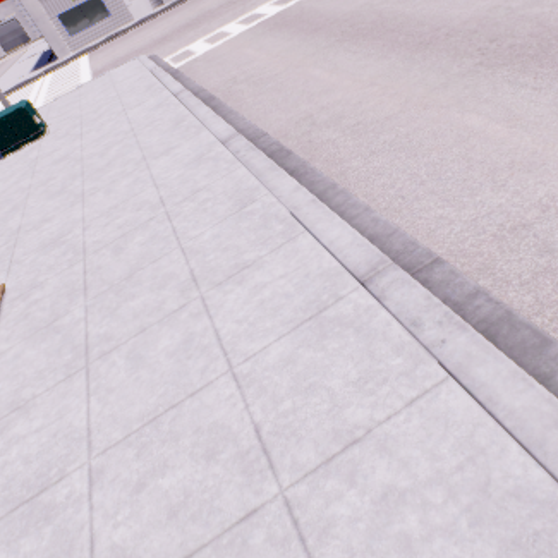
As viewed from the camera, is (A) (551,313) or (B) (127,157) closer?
(A) (551,313)

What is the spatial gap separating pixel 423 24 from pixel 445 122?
448cm

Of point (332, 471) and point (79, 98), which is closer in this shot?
point (332, 471)

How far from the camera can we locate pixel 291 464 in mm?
3561

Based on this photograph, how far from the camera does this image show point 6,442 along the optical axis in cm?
513

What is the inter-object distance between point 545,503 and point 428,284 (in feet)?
6.74

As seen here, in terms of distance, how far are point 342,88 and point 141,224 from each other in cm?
418

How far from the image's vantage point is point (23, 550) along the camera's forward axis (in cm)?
407

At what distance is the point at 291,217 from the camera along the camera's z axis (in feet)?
19.5

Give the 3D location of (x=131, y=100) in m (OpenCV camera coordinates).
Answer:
(-4.03, -4.94, 14.80)

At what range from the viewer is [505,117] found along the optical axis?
605 centimetres

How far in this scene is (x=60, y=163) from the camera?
12466mm

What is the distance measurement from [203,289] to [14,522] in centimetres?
240

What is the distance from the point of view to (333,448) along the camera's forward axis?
3.50 metres

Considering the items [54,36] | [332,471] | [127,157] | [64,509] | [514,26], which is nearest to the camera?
[332,471]

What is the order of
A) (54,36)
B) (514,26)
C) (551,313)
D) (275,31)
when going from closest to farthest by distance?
(551,313), (514,26), (275,31), (54,36)

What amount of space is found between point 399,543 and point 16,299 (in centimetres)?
624

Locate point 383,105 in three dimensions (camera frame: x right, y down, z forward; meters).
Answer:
(1.55, -2.58, 7.81)

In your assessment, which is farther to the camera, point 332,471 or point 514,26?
point 514,26

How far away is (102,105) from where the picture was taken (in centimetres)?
1605

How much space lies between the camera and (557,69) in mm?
6360

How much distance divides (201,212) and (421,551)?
5.07m

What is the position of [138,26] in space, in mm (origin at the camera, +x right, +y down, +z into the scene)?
(-9053, -16351, 34247)
